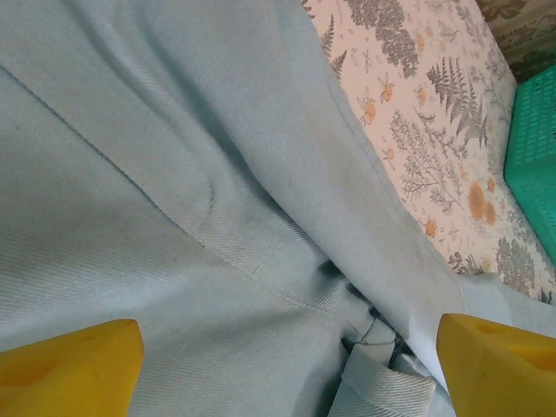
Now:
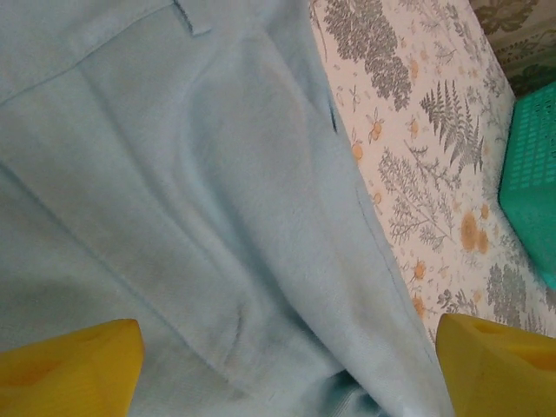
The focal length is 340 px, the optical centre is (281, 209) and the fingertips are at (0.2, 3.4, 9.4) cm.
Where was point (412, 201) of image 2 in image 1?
[422, 163]
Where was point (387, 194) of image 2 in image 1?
[399, 151]
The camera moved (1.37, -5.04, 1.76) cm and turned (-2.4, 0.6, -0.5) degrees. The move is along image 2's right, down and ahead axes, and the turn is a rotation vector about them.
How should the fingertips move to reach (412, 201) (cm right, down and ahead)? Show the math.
Same point in image 1: (422, 163)
Lens distortion: small
With the camera's turn undone = (422, 163) rotated by (2.4, -0.6, 0.5) degrees = (419, 150)
Disparity in y = 150 - 201 = -51 px
Pixels from centre = 150 - 209 = -59 px
Depth = (focal length × move down - pixels from centre × move ahead) / disparity = (340 × (-5.04) - (-59) × 1.76) / (-51) = (-1713.6 - (-103.84)) / (-51) = -1609.76 / (-51) = 31.6 cm
Right of the camera = (x - centre x) × depth / focal length = (412 - 281) × 31.6 / 340 = 12.2 cm
Down from the camera = (y - centre y) × depth / focal length = (201 - 209) × 31.6 / 340 = -0.7 cm
Offset = (right, down, depth) - fingertips = (12.2, -0.7, 31.6) - (0.2, 3.4, 9.4) = (12.0, -4.1, 22.2) cm
Between the fingers? no
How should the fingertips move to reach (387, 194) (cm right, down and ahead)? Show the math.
Same point in image 1: (399, 151)
Lens distortion: small
With the camera's turn undone = (399, 151) rotated by (2.4, -0.6, 0.5) degrees = (397, 137)
Disparity in y = 137 - 194 = -57 px
Pixels from centre = 137 - 209 = -72 px
Depth = (focal length × move down - pixels from centre × move ahead) / disparity = (340 × (-5.04) - (-72) × 1.76) / (-57) = (-1713.6 - (-126.72)) / (-57) = -1586.88 / (-57) = 27.8 cm
Right of the camera ≈ 8.8 cm
Down from the camera ≈ -1.2 cm
Offset = (right, down, depth) - fingertips = (8.8, -1.2, 27.8) - (0.2, 3.4, 9.4) = (8.6, -4.6, 18.4) cm
Between the fingers? no
